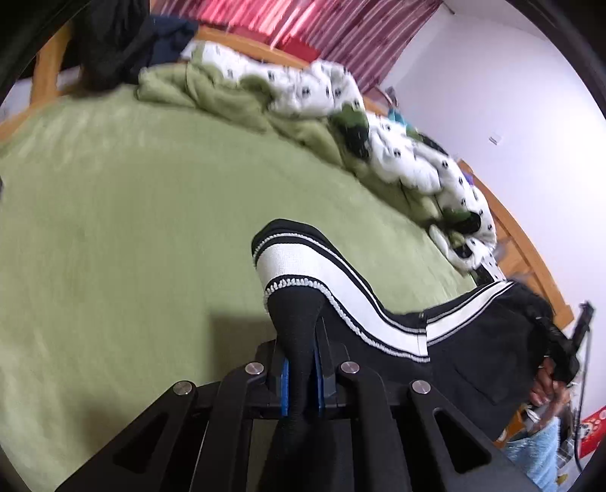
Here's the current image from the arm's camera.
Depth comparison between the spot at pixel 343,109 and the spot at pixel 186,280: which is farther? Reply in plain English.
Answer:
My answer is the spot at pixel 343,109.
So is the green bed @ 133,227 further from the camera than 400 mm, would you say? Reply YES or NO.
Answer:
NO
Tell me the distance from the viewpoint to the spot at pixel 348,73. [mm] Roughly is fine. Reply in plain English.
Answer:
Its depth is about 569 mm.
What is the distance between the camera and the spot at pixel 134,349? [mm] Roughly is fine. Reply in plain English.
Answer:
Looks like 157 mm.
